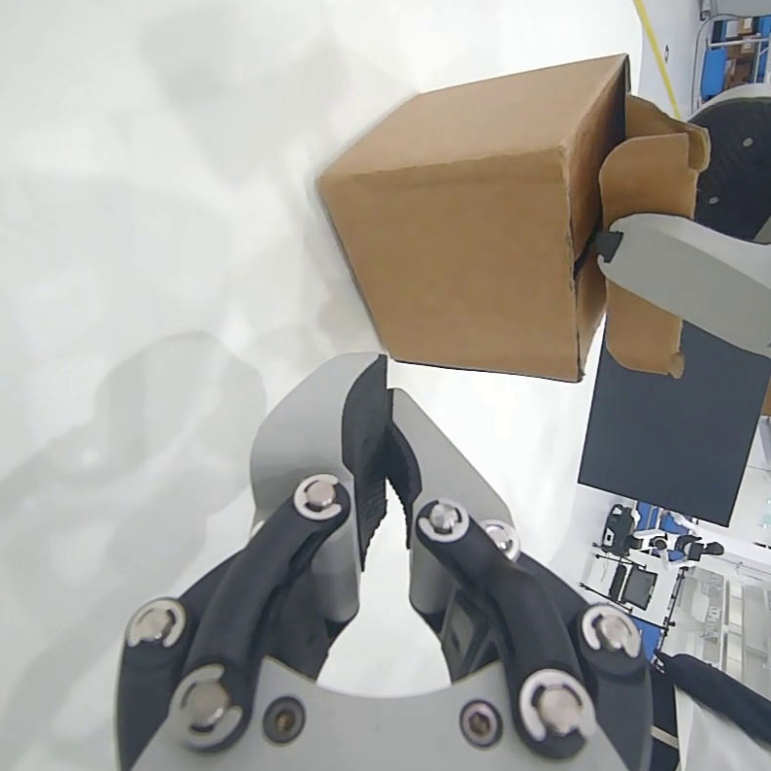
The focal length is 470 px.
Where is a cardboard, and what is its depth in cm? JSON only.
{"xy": [464, 211], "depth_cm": 13.3}
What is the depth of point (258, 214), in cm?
13.8
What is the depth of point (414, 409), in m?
0.116
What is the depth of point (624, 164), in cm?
11.8
